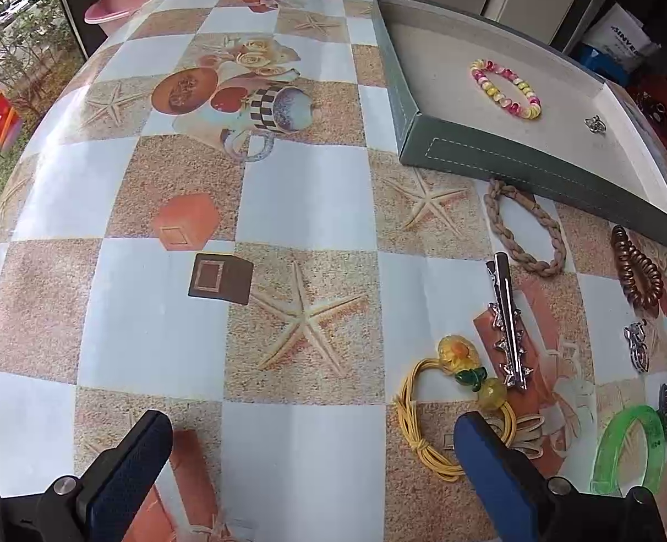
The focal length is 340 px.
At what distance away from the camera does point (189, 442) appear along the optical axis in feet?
0.34

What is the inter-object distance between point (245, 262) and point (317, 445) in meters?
0.08

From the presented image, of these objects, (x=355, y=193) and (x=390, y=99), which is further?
(x=390, y=99)

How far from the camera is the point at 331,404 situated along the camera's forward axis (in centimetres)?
12.2

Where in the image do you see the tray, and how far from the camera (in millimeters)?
(468, 151), 161 millimeters

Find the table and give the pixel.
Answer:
(309, 203)

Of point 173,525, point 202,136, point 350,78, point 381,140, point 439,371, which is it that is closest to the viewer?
point 173,525

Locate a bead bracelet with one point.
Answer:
(505,87)

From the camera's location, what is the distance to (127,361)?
11.1cm

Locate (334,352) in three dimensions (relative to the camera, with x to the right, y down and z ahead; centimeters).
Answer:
(0.0, 3.2, 13.0)

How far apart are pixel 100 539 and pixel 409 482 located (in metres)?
0.11

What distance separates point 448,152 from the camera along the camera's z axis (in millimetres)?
164

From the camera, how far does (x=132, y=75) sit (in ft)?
0.59

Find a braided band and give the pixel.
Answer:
(523, 226)

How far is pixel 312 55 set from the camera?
0.710 feet

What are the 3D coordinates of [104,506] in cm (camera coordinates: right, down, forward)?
(-5.3, 5.3, 5.1)

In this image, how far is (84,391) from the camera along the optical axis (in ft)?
0.33

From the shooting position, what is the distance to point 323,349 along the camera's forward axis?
0.13 m

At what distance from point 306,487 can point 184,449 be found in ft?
0.16

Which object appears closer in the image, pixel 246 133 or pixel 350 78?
pixel 246 133

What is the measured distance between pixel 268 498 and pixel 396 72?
0.721 ft
